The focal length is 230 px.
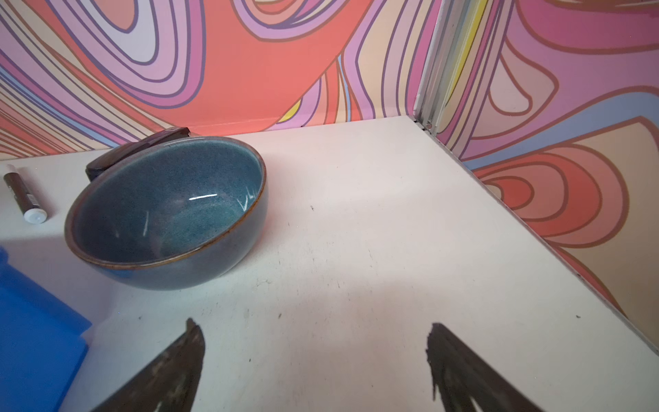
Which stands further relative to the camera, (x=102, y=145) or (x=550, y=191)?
(x=102, y=145)

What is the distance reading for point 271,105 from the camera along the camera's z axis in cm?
39.4

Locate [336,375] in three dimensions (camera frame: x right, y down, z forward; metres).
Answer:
(0.013, 0.103, 0.149)

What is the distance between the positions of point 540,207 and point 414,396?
0.869 ft

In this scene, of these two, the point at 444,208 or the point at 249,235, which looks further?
the point at 444,208

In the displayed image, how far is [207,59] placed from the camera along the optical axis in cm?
34.0

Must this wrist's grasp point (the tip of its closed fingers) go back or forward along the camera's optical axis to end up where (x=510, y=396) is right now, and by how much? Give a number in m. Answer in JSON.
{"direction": "back", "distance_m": 0.033}

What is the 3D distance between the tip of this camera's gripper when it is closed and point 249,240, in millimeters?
95

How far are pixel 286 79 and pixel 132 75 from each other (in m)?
0.221

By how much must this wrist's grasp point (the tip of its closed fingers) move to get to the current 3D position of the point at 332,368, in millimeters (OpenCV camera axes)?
(12, 50, 57)

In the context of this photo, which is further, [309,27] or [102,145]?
[102,145]

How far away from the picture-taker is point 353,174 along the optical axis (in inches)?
11.61

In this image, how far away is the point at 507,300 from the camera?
179 mm

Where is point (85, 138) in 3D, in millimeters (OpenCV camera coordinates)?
(-375, -101, 375)

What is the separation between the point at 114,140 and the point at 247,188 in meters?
0.318

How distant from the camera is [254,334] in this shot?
6.58 inches

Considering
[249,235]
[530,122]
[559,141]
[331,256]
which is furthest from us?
[530,122]

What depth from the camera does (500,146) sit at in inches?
12.28

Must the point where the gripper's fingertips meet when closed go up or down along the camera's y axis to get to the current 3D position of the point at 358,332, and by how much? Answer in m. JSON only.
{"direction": "down", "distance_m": 0.036}

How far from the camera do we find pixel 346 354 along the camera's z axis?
15.7 cm

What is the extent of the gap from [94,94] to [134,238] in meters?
0.285

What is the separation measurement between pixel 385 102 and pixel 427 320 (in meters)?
0.364

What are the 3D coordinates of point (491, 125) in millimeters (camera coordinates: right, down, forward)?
(246, -104, 323)

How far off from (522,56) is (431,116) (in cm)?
16.0

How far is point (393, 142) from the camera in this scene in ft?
1.132

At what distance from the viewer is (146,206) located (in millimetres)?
220

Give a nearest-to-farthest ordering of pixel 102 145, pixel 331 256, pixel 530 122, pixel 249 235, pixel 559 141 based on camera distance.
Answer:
pixel 249 235
pixel 331 256
pixel 559 141
pixel 530 122
pixel 102 145
